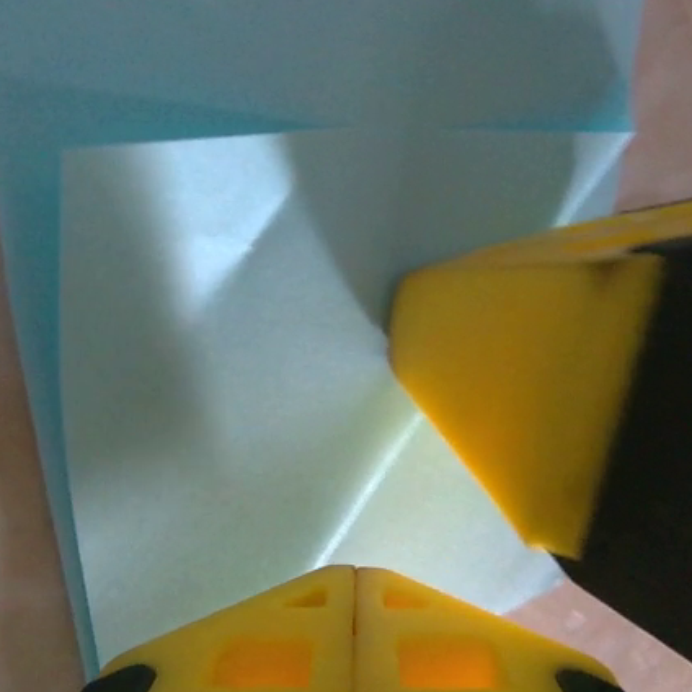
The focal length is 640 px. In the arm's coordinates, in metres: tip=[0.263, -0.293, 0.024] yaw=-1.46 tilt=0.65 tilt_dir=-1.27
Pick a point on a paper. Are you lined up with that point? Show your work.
Paper: pixel (84, 57)
Where the gripper would land, going straight down: (320, 568)
Offset right in the picture ≈ -0.026 m
Offset up in the picture ≈ 0.071 m
Picture right, in the arm's axes = (cos(yaw), sin(yaw)) = (cos(-1.46), sin(-1.46)) = (0.111, -0.994)
Picture up, in the arm's axes = (-sin(yaw), cos(yaw)) = (0.994, 0.111)
Move = offset right × picture right + offset up × picture up = -0.026 × (0.111, -0.994) + 0.071 × (0.994, 0.111) = (0.068, 0.034) m
Goal = tip + move = (0.263, -0.293) + (0.068, 0.034) = (0.331, -0.259) m
Distance to move = √(0.068² + 0.034²) = 0.076 m
Lined up (within 0.02 m)? 0.076 ≥ 0.02, so no
